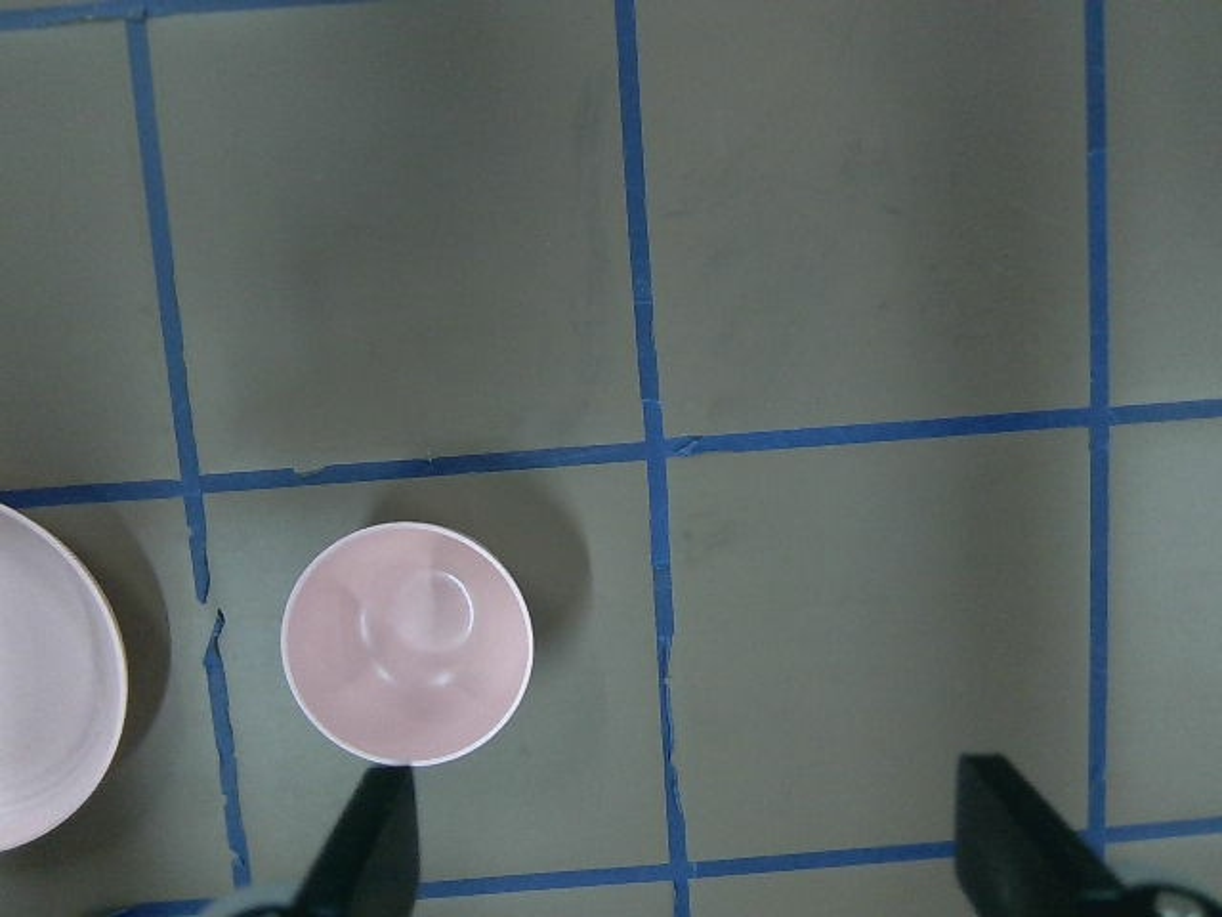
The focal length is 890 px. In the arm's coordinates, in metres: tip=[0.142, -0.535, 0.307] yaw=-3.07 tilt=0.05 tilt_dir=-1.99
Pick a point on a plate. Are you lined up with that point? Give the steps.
Plate: at (62, 644)
Where the gripper would land: (629, 536)
Error right in the picture: about -0.300 m
Error up in the picture: about -0.052 m
Picture right, in the arm's axes = (cos(yaw), sin(yaw)) = (cos(-3.07), sin(-3.07)) = (-0.997, -0.072)
Picture up, in the arm's axes = (-sin(yaw), cos(yaw)) = (0.072, -0.997)
Move = error right * picture right + error up * picture up = -0.300 * (-0.997, -0.072) + (-0.052) * (0.072, -0.997) = (0.295, 0.073) m
Goal = tip + move = (0.142, -0.535) + (0.295, 0.073) = (0.437, -0.462) m
Length of the move = sqrt(0.295^2 + 0.073^2) = 0.304 m
Lined up (within 0.02 m)? 0.304 >= 0.02, so no
